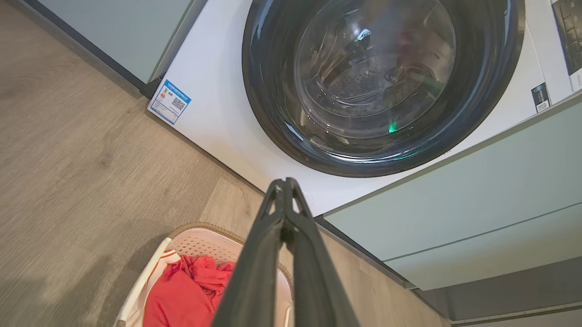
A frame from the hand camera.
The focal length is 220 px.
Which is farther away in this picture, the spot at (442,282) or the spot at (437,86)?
the spot at (442,282)
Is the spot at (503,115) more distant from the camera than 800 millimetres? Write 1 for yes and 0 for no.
0
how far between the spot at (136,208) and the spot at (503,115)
approximately 806 millimetres
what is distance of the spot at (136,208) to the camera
approximately 471 millimetres
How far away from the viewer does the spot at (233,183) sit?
approximately 687 millimetres
